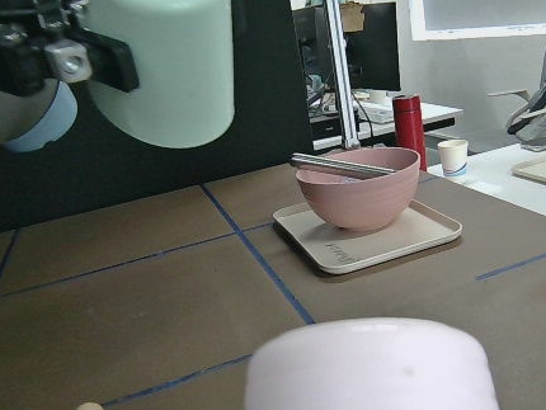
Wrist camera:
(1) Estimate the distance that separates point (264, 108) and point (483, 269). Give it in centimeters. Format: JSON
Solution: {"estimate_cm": 79.7}
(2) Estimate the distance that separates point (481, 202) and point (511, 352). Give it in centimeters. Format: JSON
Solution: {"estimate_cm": 44.0}
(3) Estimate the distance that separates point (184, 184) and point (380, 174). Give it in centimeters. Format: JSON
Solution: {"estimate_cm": 60.8}
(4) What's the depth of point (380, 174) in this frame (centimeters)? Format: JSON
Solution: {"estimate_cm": 89.1}
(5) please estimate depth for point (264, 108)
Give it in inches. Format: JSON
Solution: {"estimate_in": 54.8}
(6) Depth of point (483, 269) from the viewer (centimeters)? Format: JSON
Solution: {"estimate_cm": 71.3}
